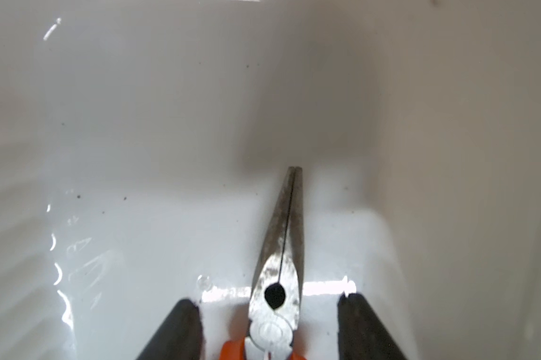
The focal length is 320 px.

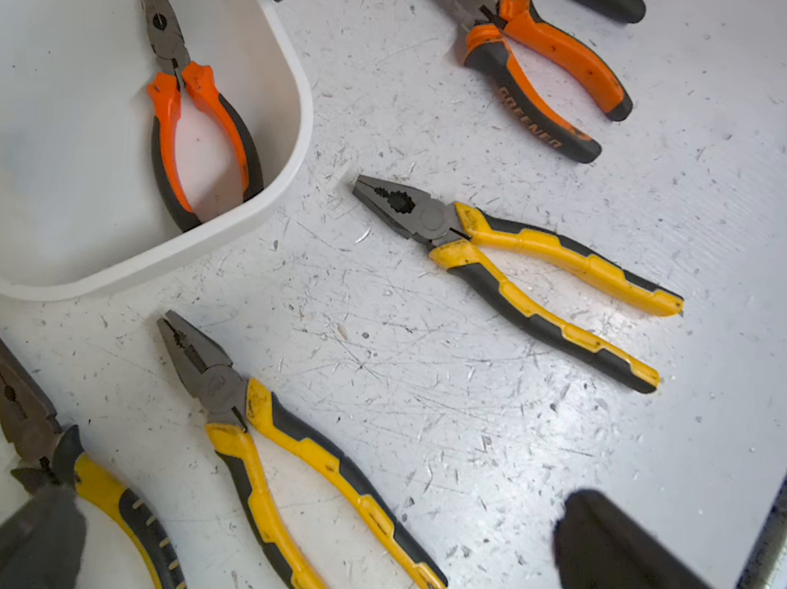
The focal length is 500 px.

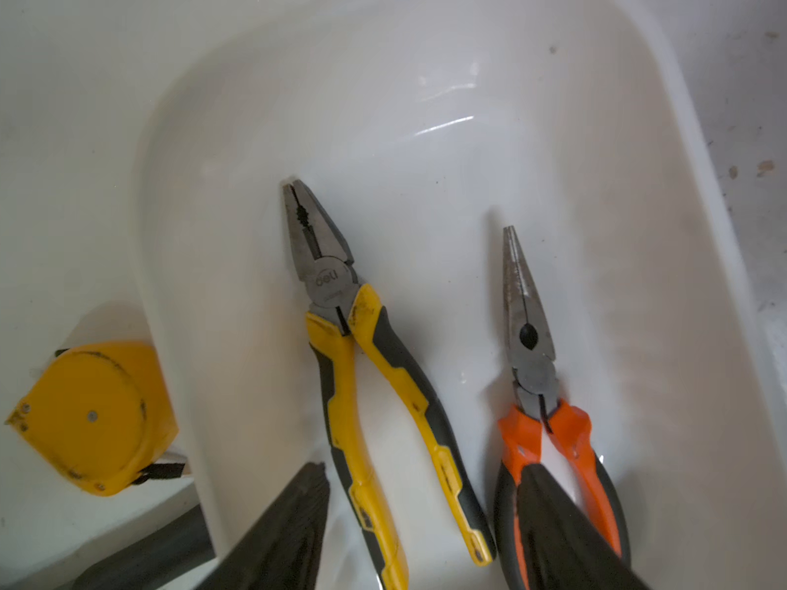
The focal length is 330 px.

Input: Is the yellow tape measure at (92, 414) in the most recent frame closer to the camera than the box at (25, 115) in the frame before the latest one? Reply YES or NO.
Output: YES
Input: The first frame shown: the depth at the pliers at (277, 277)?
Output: approximately 0.112 m
